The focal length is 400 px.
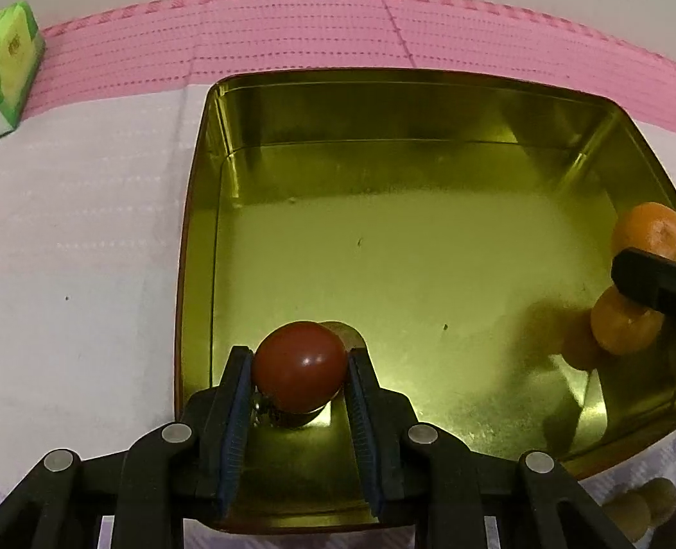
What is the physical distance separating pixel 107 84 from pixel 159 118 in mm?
72

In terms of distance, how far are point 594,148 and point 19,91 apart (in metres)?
0.414

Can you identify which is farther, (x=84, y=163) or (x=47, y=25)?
(x=47, y=25)

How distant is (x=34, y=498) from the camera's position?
4.8cm

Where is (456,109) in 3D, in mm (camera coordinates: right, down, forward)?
(64, -85, 188)

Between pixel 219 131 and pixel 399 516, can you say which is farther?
pixel 219 131

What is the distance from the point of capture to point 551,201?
200 millimetres

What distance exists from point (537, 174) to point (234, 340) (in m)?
0.190

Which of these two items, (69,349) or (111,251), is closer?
(69,349)

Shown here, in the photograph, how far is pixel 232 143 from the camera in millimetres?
184

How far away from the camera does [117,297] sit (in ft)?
0.513

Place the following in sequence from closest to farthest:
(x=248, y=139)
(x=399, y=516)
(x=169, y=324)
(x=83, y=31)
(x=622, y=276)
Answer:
(x=399, y=516) < (x=622, y=276) < (x=169, y=324) < (x=248, y=139) < (x=83, y=31)

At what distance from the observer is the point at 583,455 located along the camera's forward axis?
136 millimetres

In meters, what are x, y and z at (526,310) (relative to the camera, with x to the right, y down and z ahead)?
(0.088, 0.017, 0.169)

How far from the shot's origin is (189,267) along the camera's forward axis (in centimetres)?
11.6

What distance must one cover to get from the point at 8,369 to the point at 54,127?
0.550 ft

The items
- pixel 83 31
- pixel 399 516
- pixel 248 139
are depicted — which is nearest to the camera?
pixel 399 516

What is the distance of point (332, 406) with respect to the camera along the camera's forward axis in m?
0.145

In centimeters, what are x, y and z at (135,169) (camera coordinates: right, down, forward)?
(-11.0, -5.7, 18.9)

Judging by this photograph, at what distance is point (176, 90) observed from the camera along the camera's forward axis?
0.220 meters

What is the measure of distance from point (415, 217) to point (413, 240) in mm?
13

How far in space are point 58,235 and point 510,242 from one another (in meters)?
0.233

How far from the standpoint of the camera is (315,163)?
196mm
